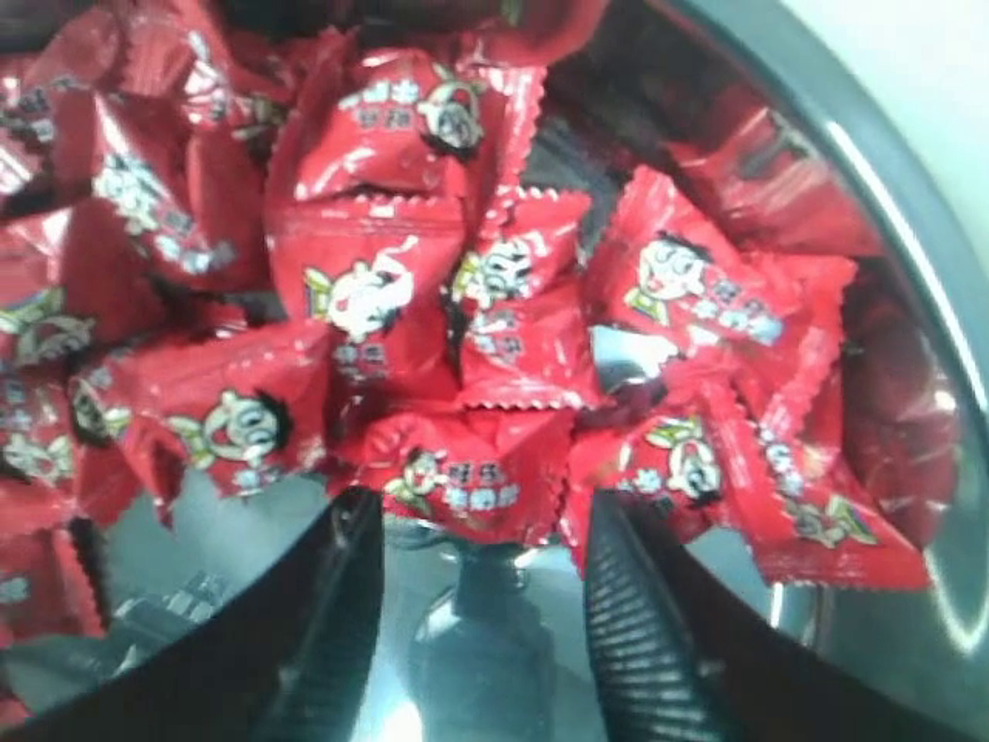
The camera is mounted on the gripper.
What would you say the width of the red candy @ (x=465, y=472) is? Tell me briefly.
=> Approximately 19 mm.
Give me the depth of the red candy @ (x=465, y=472). Tell me briefly.
=> 118 mm from the camera.
